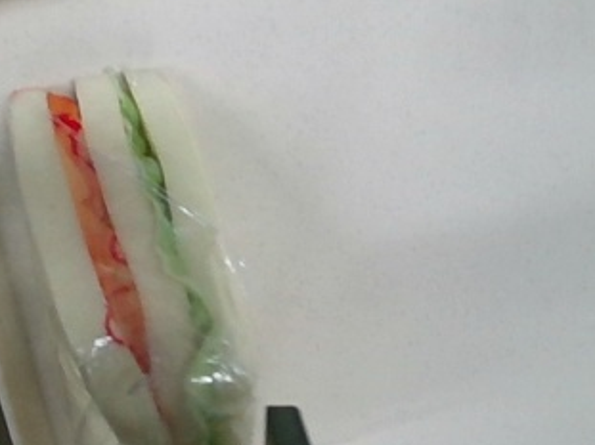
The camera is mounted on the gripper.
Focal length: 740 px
What depth would a depth sensor at the camera report for the surface at (381,277)? 26.3 cm
Depth of the sandwich at (138,296) from the viewer? 17.8 cm
